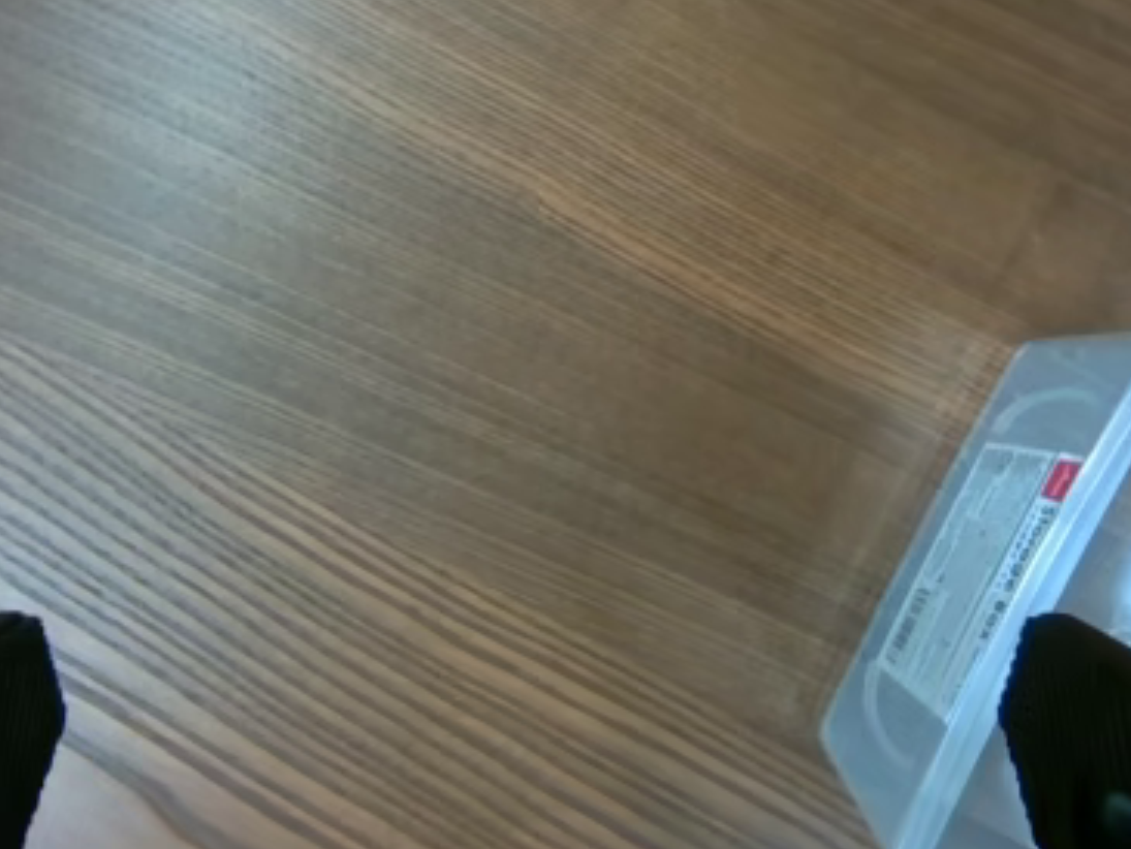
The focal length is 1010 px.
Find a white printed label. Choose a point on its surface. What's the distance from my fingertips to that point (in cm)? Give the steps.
Where the fingertips would meet: pixel (530, 662), depth: about 9.5 cm
White printed label: pixel (1005, 509), depth: about 29.8 cm
Forward = object depth - fingertip depth = 29.8 - 9.5 = 20.3 cm
Right of the fingertips: about 13.9 cm
Down from the fingertips: about 2.7 cm
Total distance = sqrt(forward^2 + right^2 + down^2) = sqrt(20.3^2 + 13.9^2 + 2.7^2) = 24.8 cm
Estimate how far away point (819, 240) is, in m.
0.351
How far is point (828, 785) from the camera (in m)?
0.348
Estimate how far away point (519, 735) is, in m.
0.344
